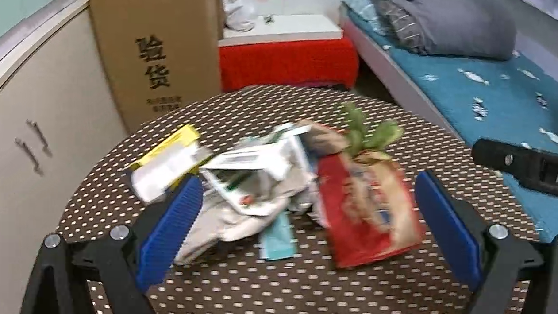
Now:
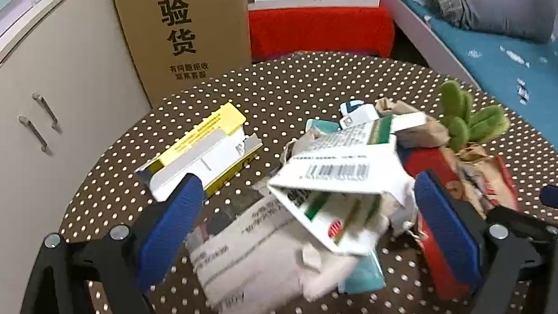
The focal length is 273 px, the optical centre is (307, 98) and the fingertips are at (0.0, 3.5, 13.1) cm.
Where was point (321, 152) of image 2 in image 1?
[239, 151]
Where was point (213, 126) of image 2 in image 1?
[175, 141]
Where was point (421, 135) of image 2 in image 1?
[324, 144]
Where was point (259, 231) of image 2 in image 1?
[204, 206]
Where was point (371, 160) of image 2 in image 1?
[261, 153]
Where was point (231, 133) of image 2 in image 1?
[188, 145]
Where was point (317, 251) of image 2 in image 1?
[231, 212]
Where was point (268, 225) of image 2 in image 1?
[210, 202]
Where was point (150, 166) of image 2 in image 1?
[130, 167]
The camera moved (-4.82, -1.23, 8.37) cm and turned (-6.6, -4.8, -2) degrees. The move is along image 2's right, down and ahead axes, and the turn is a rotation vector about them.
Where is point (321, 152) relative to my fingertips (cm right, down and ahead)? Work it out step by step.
In image 1: (239, 151)
Lens distortion: too large to triangulate
Estimated depth ≈ 13.7 cm
Right of the camera = (x - centre x) × depth / focal length = (321 - 307) × 13.7 / 273 = 0.7 cm
Down from the camera = (y - centre y) × depth / focal length = (152 - 98) × 13.7 / 273 = 2.7 cm
Offset = (right, down, depth) - fingertips = (0.7, 2.7, 13.7) - (0.0, 3.5, 13.1) = (0.7, -0.8, 0.6) cm
Between the fingers? maybe
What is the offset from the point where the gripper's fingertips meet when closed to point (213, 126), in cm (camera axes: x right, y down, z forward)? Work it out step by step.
In image 1: (175, 141)
Lens distortion: too large to triangulate
Estimated depth ≈ 19.7 cm
Right of the camera ≈ -7.1 cm
Down from the camera ≈ 2.1 cm
Offset = (right, down, depth) - fingertips = (-7.1, 2.1, 19.7) - (0.0, 3.5, 13.1) = (-7.1, -1.4, 6.6) cm
Between the fingers? no
